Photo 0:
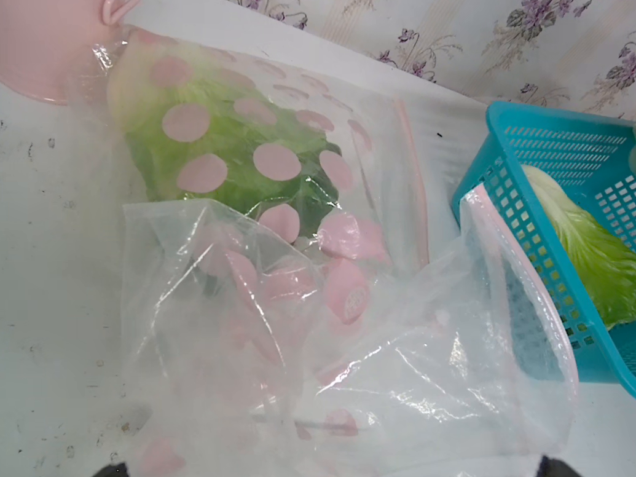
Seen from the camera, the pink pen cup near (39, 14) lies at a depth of 10.1 inches.
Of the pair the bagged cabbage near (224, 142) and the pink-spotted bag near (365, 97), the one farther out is the pink-spotted bag.
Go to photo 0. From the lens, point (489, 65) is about 23.1 inches away.
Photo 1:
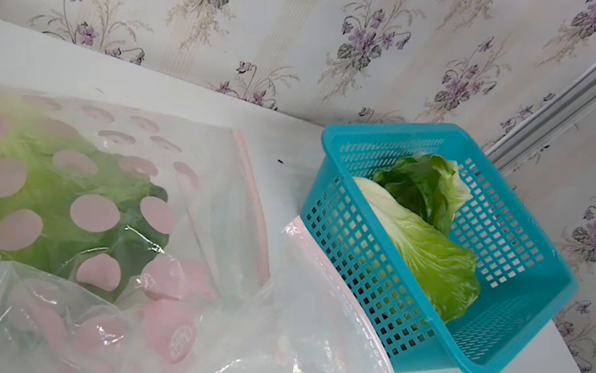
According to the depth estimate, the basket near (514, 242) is 25.5 inches from the camera.
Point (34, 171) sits 9.4 inches from the camera.
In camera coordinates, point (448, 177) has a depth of 22.4 inches.
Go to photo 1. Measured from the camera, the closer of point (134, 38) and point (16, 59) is point (16, 59).
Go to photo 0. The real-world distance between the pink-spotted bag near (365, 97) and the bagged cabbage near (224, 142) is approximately 11.4 inches.
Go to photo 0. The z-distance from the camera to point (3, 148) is 11.1 inches.
